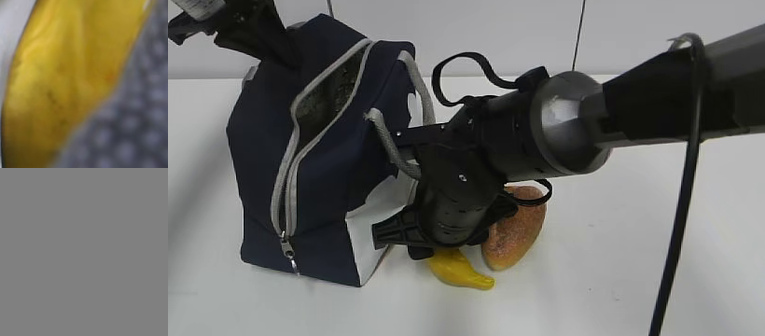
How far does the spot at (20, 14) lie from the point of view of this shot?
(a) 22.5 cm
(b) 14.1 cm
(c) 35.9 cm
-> (b) 14.1 cm
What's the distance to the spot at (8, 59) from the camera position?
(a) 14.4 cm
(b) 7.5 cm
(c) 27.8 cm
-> (a) 14.4 cm
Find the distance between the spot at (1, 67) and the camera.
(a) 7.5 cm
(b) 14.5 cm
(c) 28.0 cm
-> (b) 14.5 cm
